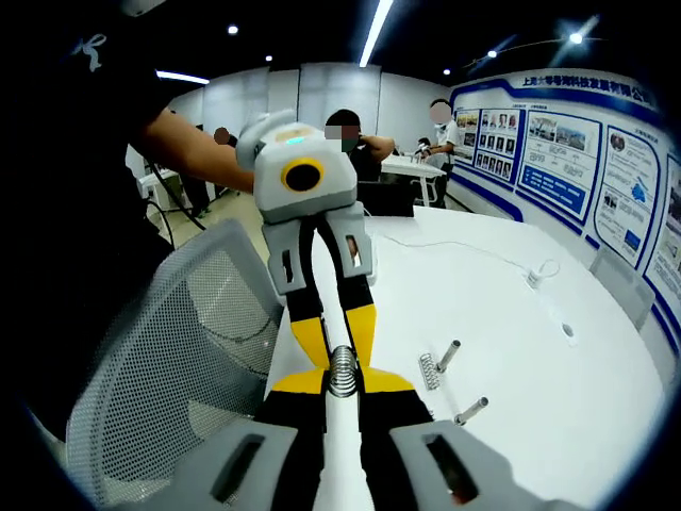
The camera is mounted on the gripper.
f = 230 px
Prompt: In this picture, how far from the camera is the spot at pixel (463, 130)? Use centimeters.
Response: about 321.7 centimeters

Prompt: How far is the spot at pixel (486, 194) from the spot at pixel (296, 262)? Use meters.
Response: about 3.680 meters

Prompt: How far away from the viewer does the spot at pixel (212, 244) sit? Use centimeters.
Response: about 25.9 centimeters

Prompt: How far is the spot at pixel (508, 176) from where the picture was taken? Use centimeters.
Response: about 227.8 centimeters

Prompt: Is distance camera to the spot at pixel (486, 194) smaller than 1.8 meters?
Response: no

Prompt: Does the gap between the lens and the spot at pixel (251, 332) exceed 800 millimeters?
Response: no

